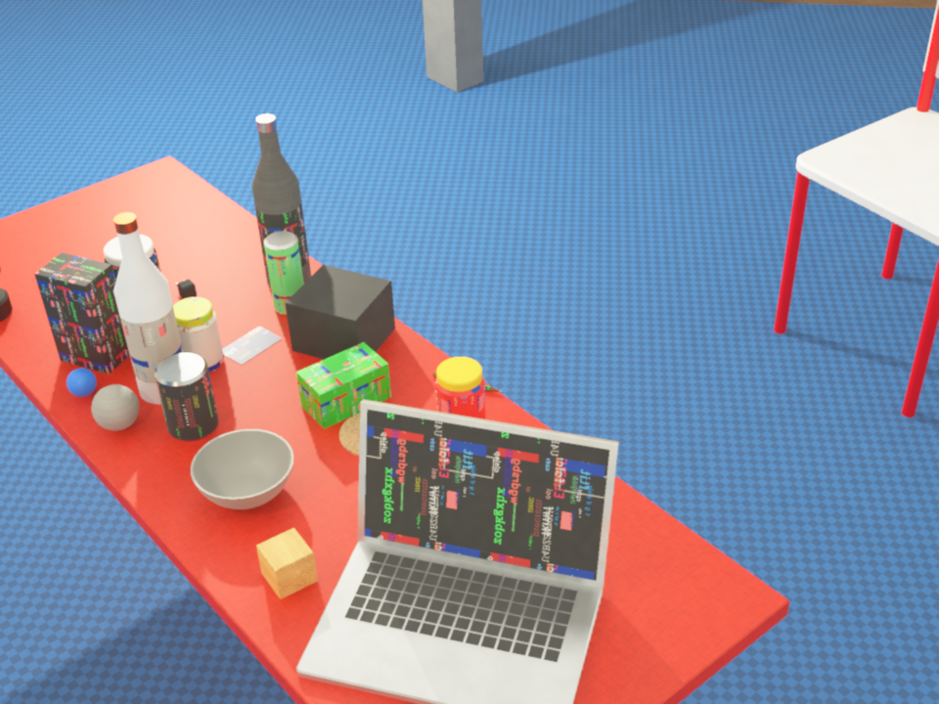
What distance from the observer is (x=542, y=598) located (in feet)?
4.890

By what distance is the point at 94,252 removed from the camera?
2170 mm

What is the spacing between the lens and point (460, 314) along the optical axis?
301.2 cm

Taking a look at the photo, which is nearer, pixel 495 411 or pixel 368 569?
pixel 368 569

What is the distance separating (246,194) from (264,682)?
1.729 m

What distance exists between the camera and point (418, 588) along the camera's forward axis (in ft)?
4.956

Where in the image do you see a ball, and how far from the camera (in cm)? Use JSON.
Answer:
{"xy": [115, 407], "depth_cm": 174.2}

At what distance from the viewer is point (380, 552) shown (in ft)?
5.115

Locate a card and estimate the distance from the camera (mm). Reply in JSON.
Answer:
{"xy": [250, 345], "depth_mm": 1936}

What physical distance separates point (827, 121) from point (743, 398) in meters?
1.394

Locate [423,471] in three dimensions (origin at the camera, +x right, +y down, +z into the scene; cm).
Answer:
(-5.8, 14.9, 151.6)

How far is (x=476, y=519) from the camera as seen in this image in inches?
59.77

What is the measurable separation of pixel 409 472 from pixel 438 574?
13.3 centimetres

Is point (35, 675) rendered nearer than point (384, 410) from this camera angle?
No

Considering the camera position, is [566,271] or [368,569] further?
[566,271]

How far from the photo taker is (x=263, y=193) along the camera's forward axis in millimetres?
1943

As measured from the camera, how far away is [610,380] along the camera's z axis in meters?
2.788

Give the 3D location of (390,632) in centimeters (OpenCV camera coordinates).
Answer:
(-9.4, 33.4, 145.9)

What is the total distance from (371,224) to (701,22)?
1.710 m
